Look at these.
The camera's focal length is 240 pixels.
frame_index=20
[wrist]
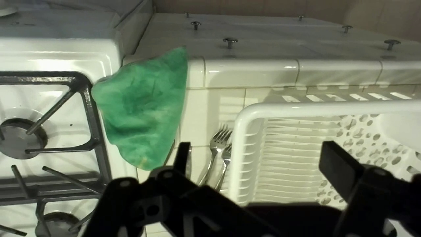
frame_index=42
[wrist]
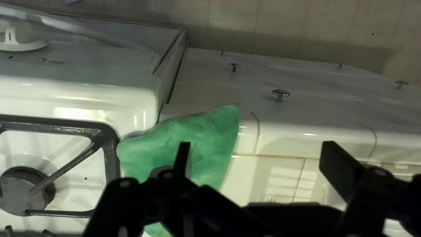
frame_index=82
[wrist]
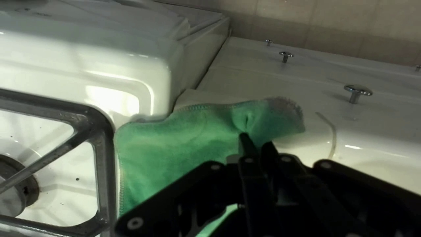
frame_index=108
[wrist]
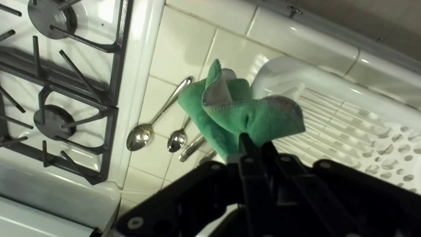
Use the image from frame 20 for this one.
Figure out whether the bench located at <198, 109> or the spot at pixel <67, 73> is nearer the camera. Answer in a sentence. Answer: Out of the spot at pixel <67, 73> and the bench located at <198, 109>, closest to the camera is the spot at pixel <67, 73>.
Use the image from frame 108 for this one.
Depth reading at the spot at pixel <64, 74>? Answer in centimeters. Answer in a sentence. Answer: The camera sees the spot at pixel <64, 74> at a depth of 45.4 centimeters.
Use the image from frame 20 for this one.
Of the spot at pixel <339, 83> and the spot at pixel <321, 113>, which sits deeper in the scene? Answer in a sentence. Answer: Of the two, the spot at pixel <339, 83> and the spot at pixel <321, 113>, the farther is the spot at pixel <339, 83>.
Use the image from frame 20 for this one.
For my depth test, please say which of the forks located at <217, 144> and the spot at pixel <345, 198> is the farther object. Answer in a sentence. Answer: Ranking the forks located at <217, 144> and the spot at pixel <345, 198> by depth, the farther comes out as the forks located at <217, 144>.
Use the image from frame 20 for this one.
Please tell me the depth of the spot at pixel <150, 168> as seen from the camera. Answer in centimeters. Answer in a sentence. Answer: From the lens, the spot at pixel <150, 168> is about 42.9 centimeters away.
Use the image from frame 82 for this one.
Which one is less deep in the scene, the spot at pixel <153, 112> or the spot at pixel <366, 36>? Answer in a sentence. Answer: Weighing the spot at pixel <153, 112> against the spot at pixel <366, 36> for camera distance, the nearer is the spot at pixel <153, 112>.
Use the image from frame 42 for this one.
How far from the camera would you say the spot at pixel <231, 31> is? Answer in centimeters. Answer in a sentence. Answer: The spot at pixel <231, 31> has a depth from the camera of 113.4 centimeters.
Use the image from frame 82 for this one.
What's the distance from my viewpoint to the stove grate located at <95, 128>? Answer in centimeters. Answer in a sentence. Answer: The camera sees the stove grate located at <95, 128> at a depth of 18.9 centimeters.
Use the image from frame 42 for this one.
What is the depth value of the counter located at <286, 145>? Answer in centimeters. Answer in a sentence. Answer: From where the picture was taken, the counter located at <286, 145> is about 30.8 centimeters away.
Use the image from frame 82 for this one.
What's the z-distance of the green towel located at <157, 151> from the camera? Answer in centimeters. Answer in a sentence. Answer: The depth of the green towel located at <157, 151> is 17.9 centimeters.
